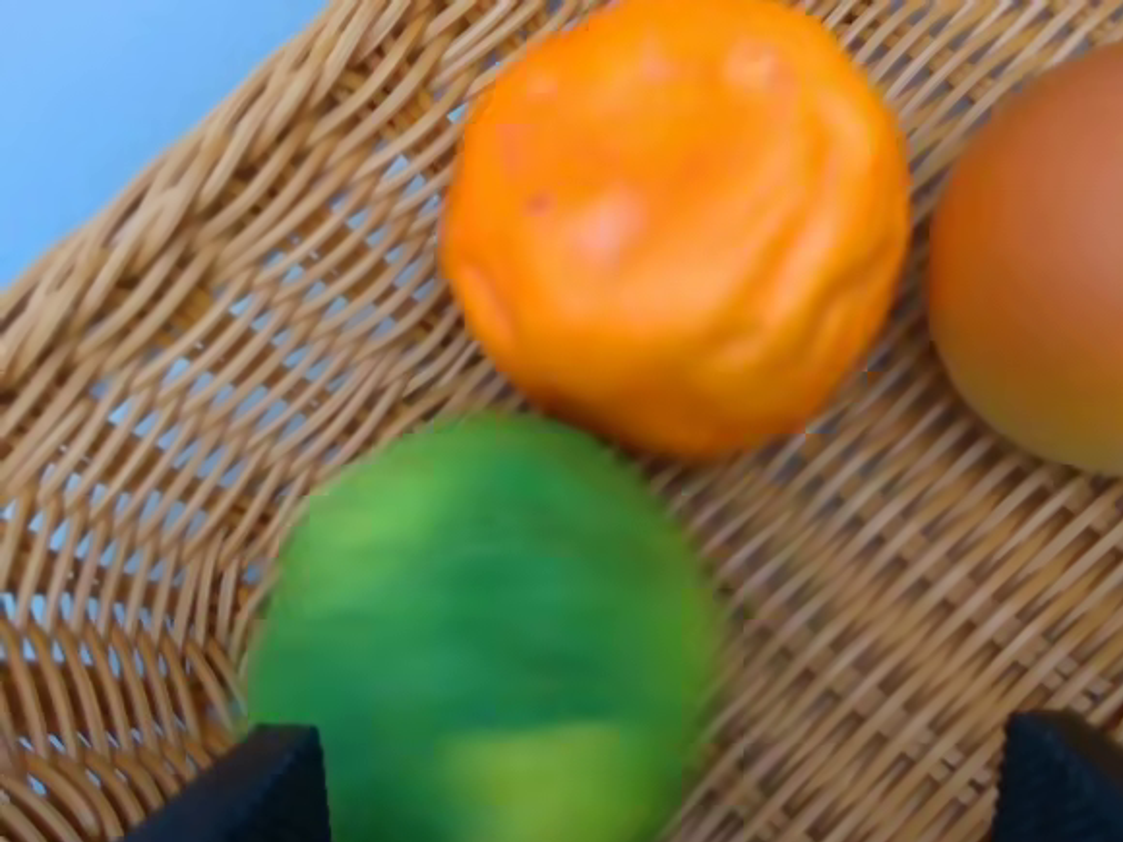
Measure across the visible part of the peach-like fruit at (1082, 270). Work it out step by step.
Actual span ≈ 5.8 cm
Opposite edges: (1082, 57), (1082, 469)
Apparent span = 469 - 57 = 412 px
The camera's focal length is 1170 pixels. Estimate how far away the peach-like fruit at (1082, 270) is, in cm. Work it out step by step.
Depth = focal length × actual span / apparent span = 1170 × 5.8 / 412 = 16.5 cm
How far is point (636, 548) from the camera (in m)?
0.151
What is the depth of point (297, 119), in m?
0.183
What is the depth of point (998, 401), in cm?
17.3
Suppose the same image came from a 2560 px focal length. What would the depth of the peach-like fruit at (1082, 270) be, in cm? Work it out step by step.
Depth = focal length × actual span / apparent span = 2560 × 5.8 / 412 = 36.0 cm
